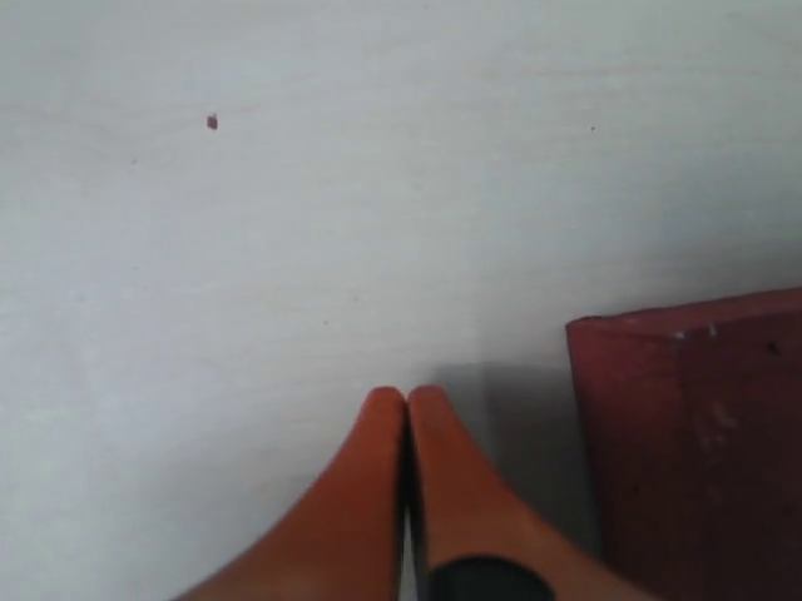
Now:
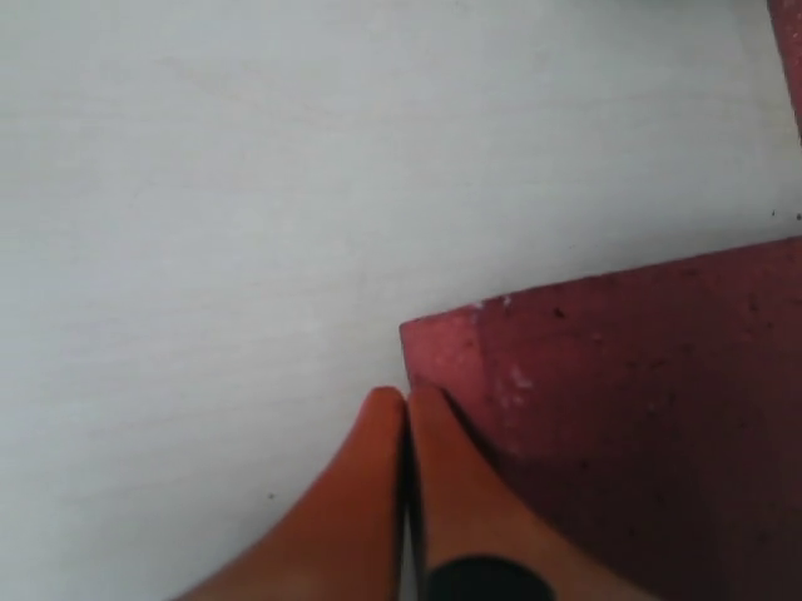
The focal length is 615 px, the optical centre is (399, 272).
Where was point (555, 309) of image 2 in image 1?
moved
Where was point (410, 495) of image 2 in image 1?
on the gripper
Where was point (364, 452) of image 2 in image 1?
on the gripper
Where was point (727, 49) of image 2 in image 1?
out of view
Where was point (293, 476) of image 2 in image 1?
out of view
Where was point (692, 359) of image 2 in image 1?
out of view
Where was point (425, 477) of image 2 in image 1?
on the gripper
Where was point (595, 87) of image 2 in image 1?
out of view
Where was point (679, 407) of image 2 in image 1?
out of view
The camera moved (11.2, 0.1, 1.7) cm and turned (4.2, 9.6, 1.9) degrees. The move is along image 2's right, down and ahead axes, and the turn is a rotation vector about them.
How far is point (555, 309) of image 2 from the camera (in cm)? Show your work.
Same point in image 1: it moved, so can't triangulate
Depth ≈ 10.1 cm
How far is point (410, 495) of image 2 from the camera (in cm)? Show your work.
Same point in image 1: it moves with the camera, so can't triangulate
Depth ≈ 10.1 cm
